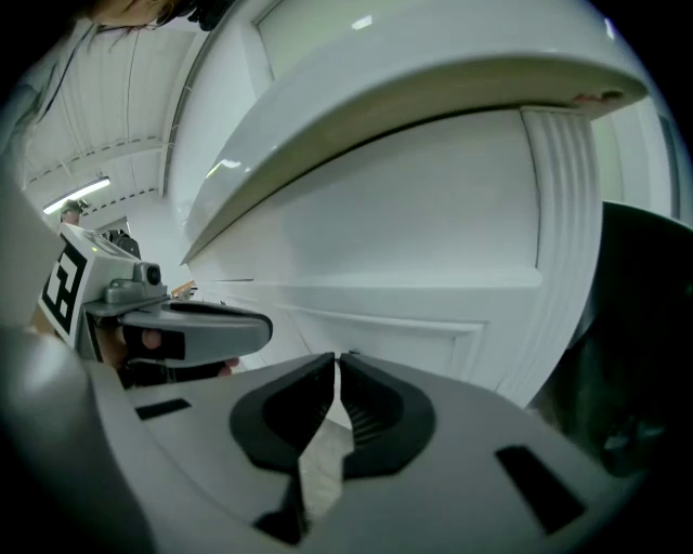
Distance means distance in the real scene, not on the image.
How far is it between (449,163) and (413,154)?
0.74 inches

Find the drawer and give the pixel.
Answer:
(373, 324)

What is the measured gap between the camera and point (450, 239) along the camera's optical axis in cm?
7.7

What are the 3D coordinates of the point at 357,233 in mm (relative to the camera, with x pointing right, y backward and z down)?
(11, -105, -29)

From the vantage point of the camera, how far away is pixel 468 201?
0.067 metres

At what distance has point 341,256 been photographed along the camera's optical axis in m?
0.121

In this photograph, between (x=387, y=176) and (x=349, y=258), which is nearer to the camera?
(x=387, y=176)

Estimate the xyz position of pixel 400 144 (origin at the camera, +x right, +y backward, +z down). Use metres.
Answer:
(0.030, -0.067, -0.068)

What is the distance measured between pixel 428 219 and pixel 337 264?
73 mm

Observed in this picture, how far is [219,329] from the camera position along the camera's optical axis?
0.302 feet

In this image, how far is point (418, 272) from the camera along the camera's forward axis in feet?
0.304

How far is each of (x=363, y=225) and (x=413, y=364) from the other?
12.4 cm

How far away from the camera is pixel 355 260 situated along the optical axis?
0.379ft

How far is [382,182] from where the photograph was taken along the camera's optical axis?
0.268ft

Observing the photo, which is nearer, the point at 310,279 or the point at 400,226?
the point at 400,226

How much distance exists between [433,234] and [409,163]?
0.039 m

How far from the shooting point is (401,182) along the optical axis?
77mm

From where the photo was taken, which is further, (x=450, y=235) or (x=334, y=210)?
(x=334, y=210)
